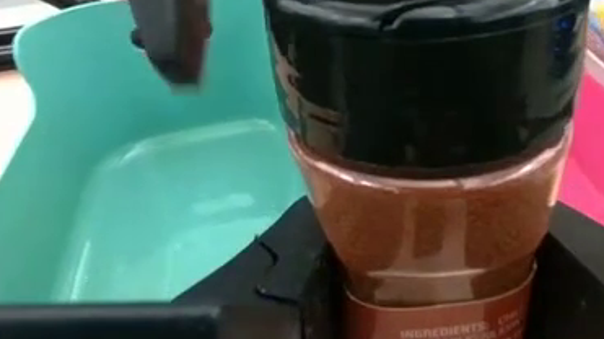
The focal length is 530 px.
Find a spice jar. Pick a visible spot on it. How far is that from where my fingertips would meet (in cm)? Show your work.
Where the fingertips would meet: pixel (420, 194), depth ~ 10.9 cm
Spice jar: pixel (428, 20), depth ~ 5.6 cm
Forward = object depth - fingertip depth = 5.6 - 10.9 = -5.3 cm
Right of the fingertips ~ -0.4 cm
Down from the fingertips ~ -2.7 cm
Total distance = sqrt(forward**2 + right**2 + down**2) = sqrt((-5.3)**2 + (-0.4)**2 + (-2.7)**2) = 6.0 cm
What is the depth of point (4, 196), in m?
0.289
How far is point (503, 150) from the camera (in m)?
0.061
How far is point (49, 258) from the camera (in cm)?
31.3
